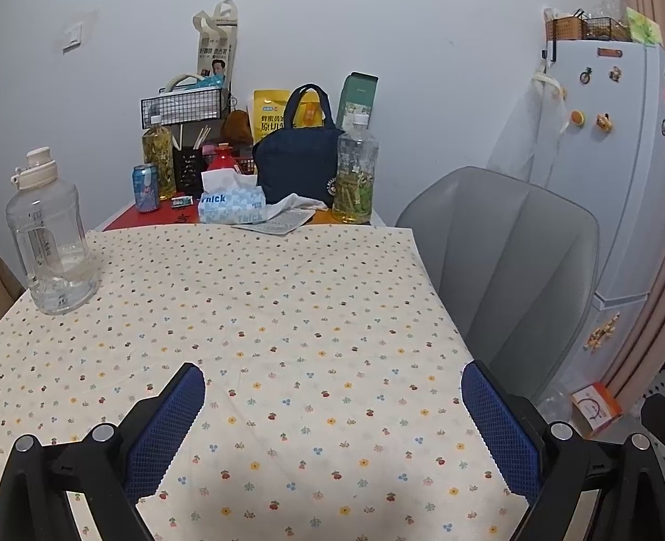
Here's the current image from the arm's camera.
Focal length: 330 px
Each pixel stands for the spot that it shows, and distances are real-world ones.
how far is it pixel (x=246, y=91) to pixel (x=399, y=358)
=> 93.1 centimeters.
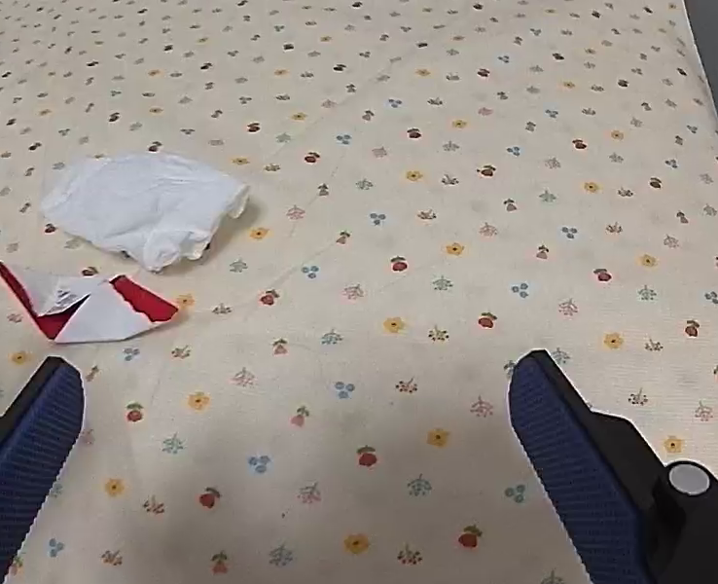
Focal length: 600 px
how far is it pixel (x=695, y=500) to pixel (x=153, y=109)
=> 34.1 centimeters.
